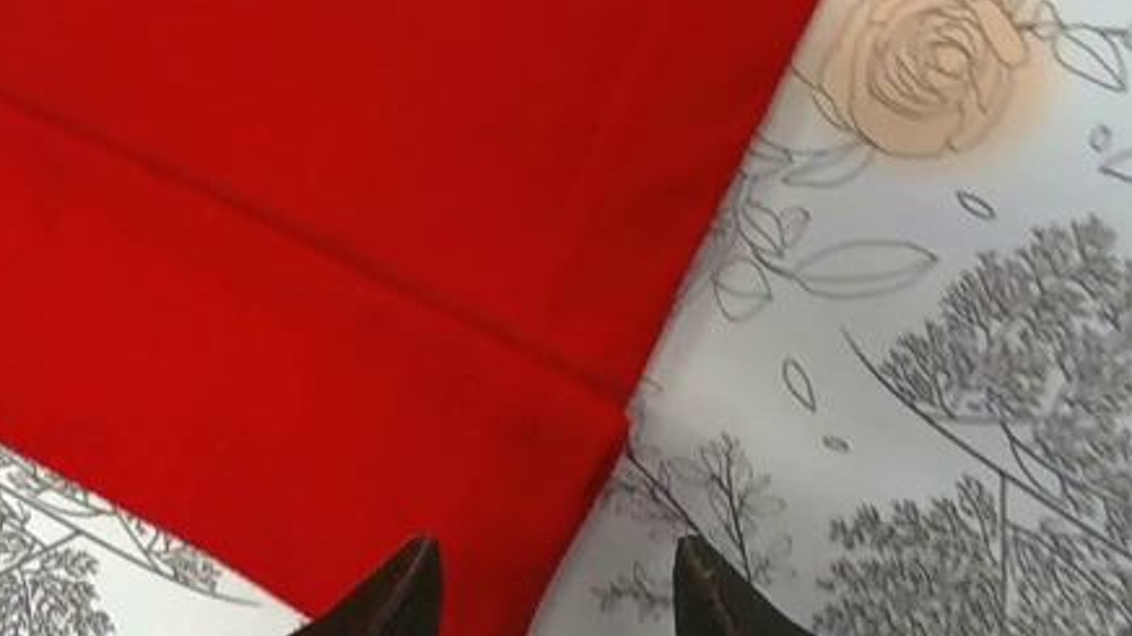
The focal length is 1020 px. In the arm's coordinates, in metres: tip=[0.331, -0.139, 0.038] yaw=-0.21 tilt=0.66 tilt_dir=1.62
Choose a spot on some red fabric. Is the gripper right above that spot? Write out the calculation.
Red fabric: pixel (255, 149)
Going straight down, the gripper lands at: (586, 504)
Offset right in the image ≈ -0.056 m
Offset up in the image ≈ 0.059 m
Image right, in the arm's axes = (cos(yaw), sin(yaw)) = (cos(-0.21), sin(-0.21)) = (0.978, -0.208)
Image up, in the arm's axes = (-sin(yaw), cos(yaw)) = (0.208, 0.978)
Move = offset right × image right + offset up × image up = -0.056 × (0.978, -0.208) + 0.059 × (0.208, 0.978) = (-0.042, 0.069) m
Goal = tip + move = (0.331, -0.139) + (-0.042, 0.069) = (0.289, -0.070) m
Distance to move = √((-0.042)² + 0.069²) = 0.081 m
Lined up (within 0.02 m)? 0.081 ≥ 0.02, so no
